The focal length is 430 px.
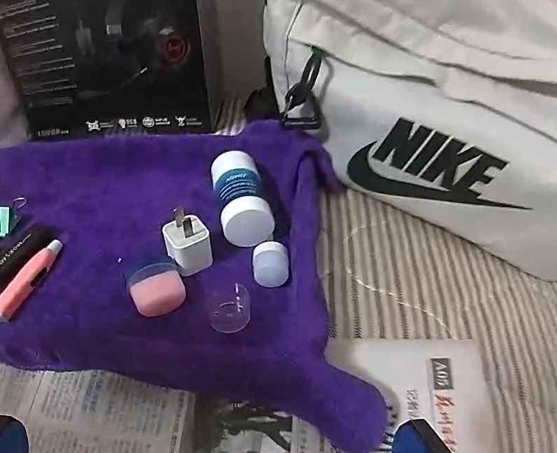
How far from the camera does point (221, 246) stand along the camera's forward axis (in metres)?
0.308

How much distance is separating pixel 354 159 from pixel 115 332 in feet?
0.704

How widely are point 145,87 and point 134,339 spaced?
277 mm

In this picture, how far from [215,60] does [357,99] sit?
0.667ft

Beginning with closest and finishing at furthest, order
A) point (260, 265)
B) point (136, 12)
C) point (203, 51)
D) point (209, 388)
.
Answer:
point (209, 388) → point (260, 265) → point (136, 12) → point (203, 51)

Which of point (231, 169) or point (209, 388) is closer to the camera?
point (209, 388)

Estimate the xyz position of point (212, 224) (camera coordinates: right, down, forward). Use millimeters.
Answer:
(-50, -2, 324)

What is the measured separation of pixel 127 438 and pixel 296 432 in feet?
0.310

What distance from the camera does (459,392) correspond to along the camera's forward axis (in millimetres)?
221

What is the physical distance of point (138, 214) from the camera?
1.098 ft

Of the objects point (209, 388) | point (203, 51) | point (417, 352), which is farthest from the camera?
point (203, 51)

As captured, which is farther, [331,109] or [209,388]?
[331,109]

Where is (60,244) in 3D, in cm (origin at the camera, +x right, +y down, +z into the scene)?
(-16.8, 1.0, 30.1)

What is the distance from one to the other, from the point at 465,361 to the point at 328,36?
23.8cm

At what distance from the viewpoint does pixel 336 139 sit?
0.327 metres

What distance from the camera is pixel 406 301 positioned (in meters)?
0.282

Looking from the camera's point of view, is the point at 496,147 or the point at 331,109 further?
the point at 331,109

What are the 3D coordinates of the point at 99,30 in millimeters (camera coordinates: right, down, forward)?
(-157, -192, 350)

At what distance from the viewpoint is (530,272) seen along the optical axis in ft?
0.991

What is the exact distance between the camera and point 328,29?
0.295 m

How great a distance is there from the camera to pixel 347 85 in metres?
0.298

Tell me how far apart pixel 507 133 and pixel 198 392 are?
0.843 feet

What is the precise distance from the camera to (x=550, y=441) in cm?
20.4
